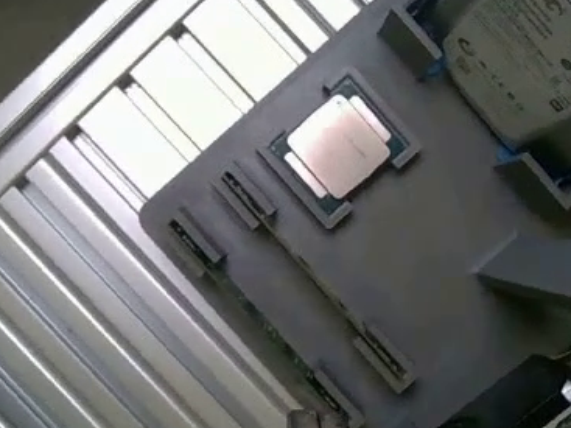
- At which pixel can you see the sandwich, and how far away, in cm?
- This photo doesn't show any sandwich.
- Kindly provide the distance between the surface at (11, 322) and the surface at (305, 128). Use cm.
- Measured point to point, the surface at (11, 322) and the surface at (305, 128) are 19.4 cm apart.
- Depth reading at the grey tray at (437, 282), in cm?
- The grey tray at (437, 282) has a depth from the camera of 32.7 cm.
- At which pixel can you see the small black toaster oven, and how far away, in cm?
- I can't answer that: there isn't a small black toaster oven in the photo.
